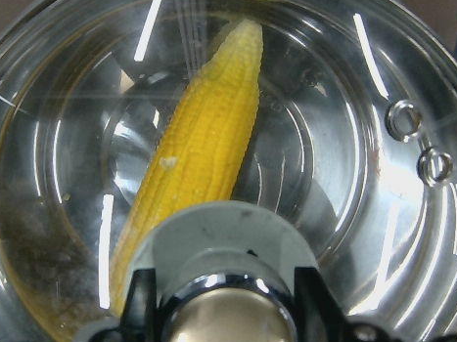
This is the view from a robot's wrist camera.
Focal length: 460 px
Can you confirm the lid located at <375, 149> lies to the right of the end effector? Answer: yes
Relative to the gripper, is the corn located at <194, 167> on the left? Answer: yes
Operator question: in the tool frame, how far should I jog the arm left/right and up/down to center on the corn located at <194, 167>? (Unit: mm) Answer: 10 mm left, 29 mm up
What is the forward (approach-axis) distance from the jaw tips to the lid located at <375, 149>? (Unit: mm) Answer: 94 mm
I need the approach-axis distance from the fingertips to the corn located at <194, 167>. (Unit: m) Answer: 0.079 m
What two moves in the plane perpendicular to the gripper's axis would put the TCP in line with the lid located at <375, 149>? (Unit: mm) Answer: 89 mm right, 37 mm up
